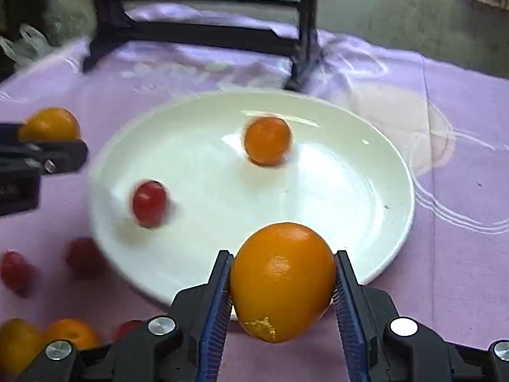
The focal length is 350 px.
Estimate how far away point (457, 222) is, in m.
0.27
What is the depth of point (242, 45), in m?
0.46
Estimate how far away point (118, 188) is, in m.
0.27
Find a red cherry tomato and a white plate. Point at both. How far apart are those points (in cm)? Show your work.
Red cherry tomato: pixel (150, 196), depth ≈ 24.0 cm
White plate: pixel (343, 183), depth ≈ 29.8 cm
Difference in the image plane ≈ 14.7 cm
Depth difference = 29.8 - 24.0 = 5.8 cm
Total distance = √(difference in the image plane² + depth difference²) = √(14.7² + 5.8²) = 15.8 cm
